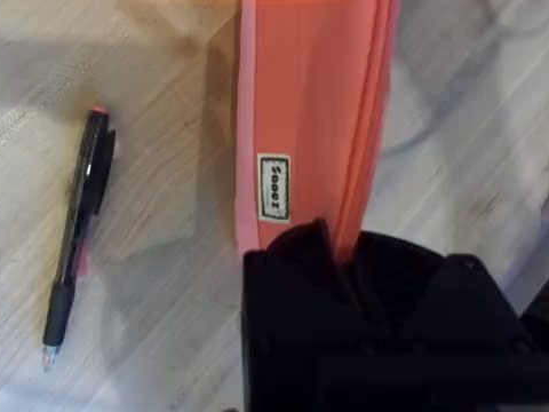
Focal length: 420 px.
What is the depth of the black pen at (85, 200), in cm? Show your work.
Real size ≈ 14.4 cm
Edge pixels: (51, 365), (105, 110)
Apparent size = √((105 - 51)² + (365 - 110)²) = 261 px
Depth = focal length × real size / apparent size = 420 × 14.4 / 261 = 23.2 cm
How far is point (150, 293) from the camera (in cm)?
25.0
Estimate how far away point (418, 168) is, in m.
0.310
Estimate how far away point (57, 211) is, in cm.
22.4
